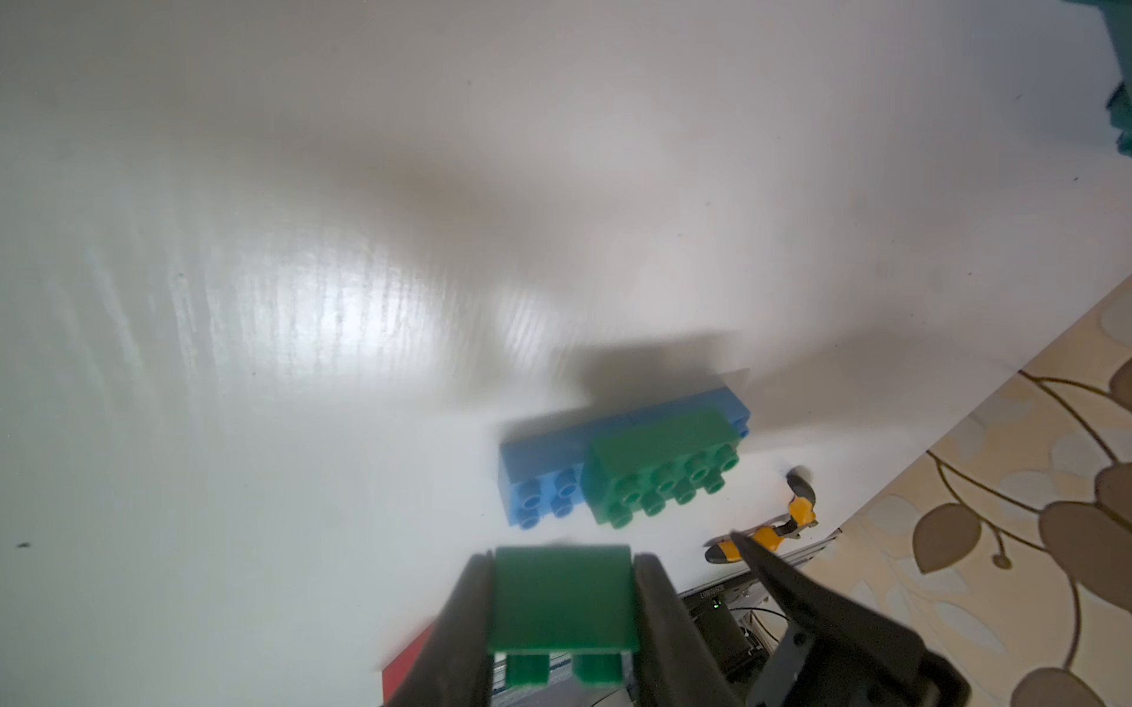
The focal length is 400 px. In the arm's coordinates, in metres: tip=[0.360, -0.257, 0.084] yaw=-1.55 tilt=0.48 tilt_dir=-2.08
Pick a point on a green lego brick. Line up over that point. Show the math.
Green lego brick: pixel (563, 603)
Where the gripper would land: (566, 575)
Error right in the picture ≈ -0.005 m
Error up in the picture ≈ 0.013 m, ignoring height (the point only appears below the landing spot because of the viewpoint)
Picture right, in the arm's axes = (cos(yaw), sin(yaw)) = (cos(-1.55), sin(-1.55)) = (0.021, -1.000)
Picture up, in the arm's axes = (-sin(yaw), cos(yaw)) = (1.000, 0.021)
Move = error right · picture right + error up · picture up = -0.005 · (0.021, -1.000) + 0.013 · (1.000, 0.021) = (0.013, 0.005) m
New position = tip + move = (0.360, -0.257) + (0.013, 0.005) = (0.373, -0.252) m
Distance to move = √(0.013² + 0.005²) = 0.014 m
Already lined up (within 0.02 m)? 0.014 < 0.02, so yes
